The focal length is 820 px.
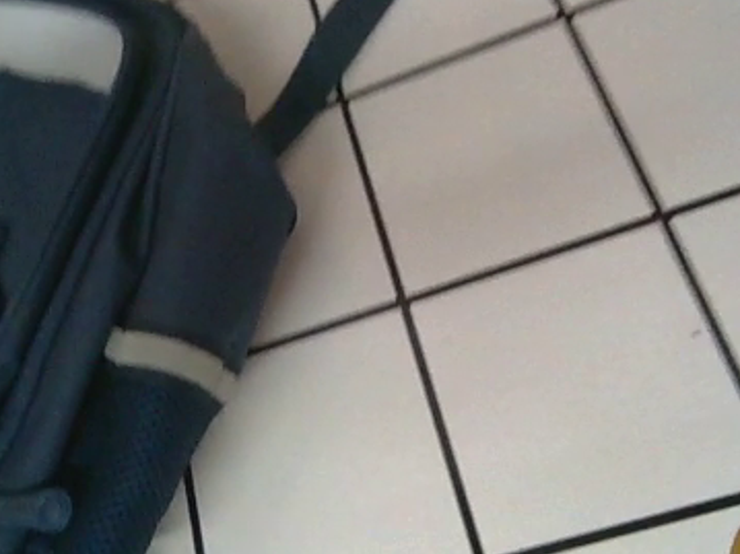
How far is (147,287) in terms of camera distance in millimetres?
280

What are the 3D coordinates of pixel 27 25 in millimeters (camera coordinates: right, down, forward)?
(-148, -109, 338)

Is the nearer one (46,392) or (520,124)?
(46,392)

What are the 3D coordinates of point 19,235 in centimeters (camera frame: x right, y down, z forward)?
(-13.3, -1.6, 29.9)

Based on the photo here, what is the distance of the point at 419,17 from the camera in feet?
1.206

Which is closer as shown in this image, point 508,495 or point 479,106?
point 508,495

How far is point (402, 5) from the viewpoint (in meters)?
0.372

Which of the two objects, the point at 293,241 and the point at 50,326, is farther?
the point at 293,241

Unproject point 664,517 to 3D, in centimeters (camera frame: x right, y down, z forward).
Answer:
(9.4, 7.8, 27.0)

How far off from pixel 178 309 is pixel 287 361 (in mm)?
60

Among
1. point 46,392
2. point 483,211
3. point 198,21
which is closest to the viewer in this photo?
point 46,392

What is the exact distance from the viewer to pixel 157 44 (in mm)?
318

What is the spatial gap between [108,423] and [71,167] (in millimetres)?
99

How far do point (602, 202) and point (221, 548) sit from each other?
0.193m

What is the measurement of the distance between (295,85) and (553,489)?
0.670 ft

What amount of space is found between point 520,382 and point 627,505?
5.4 cm

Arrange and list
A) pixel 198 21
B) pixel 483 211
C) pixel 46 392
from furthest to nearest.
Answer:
pixel 198 21
pixel 483 211
pixel 46 392

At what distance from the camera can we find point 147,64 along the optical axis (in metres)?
0.314

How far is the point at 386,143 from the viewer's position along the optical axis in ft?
1.140

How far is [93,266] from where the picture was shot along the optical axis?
28.5 centimetres

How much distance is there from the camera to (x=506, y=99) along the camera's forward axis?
0.341 metres

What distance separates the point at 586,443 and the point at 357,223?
123 mm

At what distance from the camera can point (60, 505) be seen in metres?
0.257
